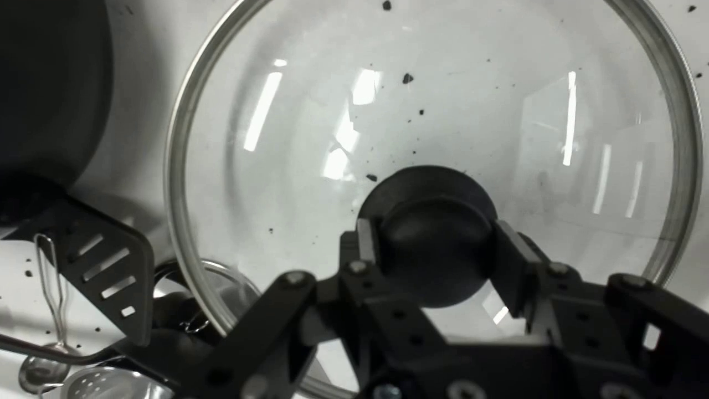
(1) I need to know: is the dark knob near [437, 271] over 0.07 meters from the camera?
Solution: Yes
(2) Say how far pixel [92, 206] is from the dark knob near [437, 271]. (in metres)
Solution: Approx. 0.243 meters
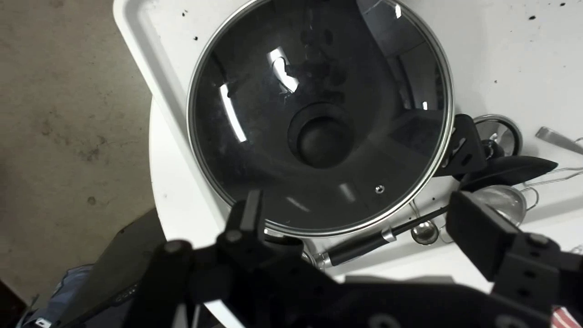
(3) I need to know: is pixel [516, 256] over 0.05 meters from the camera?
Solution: Yes
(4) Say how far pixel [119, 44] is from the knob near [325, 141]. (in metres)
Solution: Approx. 1.123 meters
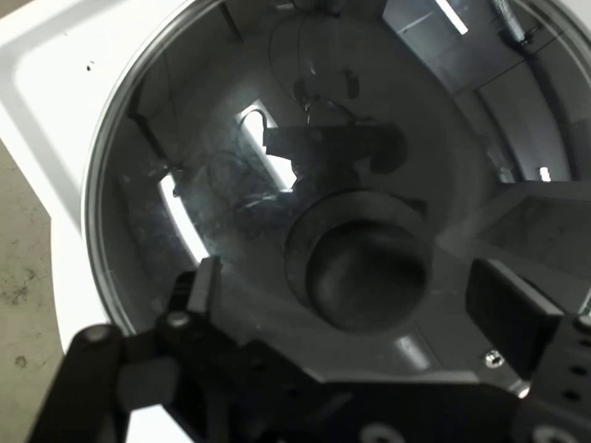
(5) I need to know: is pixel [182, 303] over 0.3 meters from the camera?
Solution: No
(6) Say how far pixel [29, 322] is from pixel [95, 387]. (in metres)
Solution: Approx. 1.315 meters
